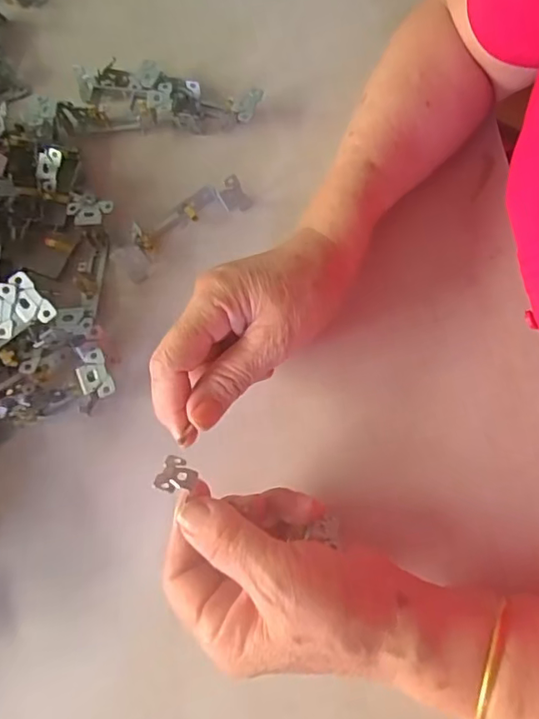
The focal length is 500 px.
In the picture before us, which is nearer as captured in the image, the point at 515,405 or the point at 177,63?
the point at 515,405

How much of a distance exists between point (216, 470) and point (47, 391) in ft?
0.43

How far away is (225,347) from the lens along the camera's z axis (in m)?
0.31

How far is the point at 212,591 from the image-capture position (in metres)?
0.29

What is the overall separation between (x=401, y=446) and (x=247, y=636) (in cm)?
14.0

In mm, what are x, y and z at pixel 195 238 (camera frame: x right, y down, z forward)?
(-53, -99, 395)

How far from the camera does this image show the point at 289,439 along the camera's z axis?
35.3 centimetres

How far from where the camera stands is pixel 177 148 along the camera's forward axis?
41.2 cm

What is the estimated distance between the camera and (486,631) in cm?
27.1

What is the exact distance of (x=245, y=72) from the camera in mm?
430

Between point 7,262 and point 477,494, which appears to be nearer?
point 477,494

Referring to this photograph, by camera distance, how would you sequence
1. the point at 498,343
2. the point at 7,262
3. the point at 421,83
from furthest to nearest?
the point at 7,262 → the point at 498,343 → the point at 421,83

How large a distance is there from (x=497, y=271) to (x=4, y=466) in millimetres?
369

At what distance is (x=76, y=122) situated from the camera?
422mm

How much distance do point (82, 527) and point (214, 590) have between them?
0.12 m

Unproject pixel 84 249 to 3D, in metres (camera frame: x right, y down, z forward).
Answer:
(-0.133, -0.090, 0.402)

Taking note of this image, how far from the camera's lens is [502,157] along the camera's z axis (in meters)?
0.37

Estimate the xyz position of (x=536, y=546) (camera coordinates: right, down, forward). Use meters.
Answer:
(0.179, 0.120, 0.325)

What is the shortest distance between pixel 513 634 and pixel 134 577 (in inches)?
9.00

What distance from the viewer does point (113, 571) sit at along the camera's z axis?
369 mm

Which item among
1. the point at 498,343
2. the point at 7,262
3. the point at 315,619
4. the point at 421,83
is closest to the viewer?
the point at 315,619

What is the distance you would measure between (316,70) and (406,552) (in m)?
0.41

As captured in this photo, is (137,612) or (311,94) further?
(311,94)
